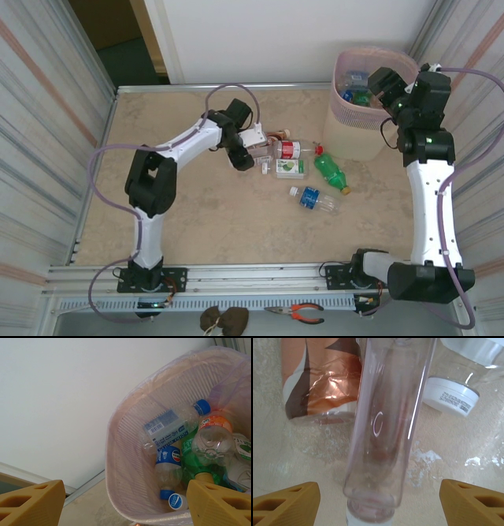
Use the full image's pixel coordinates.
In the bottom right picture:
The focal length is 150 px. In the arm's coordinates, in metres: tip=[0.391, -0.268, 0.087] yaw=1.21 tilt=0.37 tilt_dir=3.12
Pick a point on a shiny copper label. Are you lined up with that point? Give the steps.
Shiny copper label: at (321, 377)
Spot straight below the gripper: (386, 457)
Error right in the image ≈ -0.035 m
Error up in the image ≈ 0.066 m
Image right, in the arm's axes = (cos(yaw), sin(yaw)) = (cos(1.21), sin(1.21)) = (0.353, 0.936)
Image up, in the arm's axes = (-sin(yaw), cos(yaw)) = (-0.936, 0.353)
Move = error right × image right + error up × image up = -0.035 × (0.353, 0.936) + 0.066 × (-0.936, 0.353) = (-0.074, -0.009) m
Goal = tip + move = (0.391, -0.268) + (-0.074, -0.009) = (0.317, -0.277) m
Distance to move = √((-0.074)² + (-0.009)²) = 0.075 m
Lined up (within 0.02 m)? 0.075 ≥ 0.02, so no
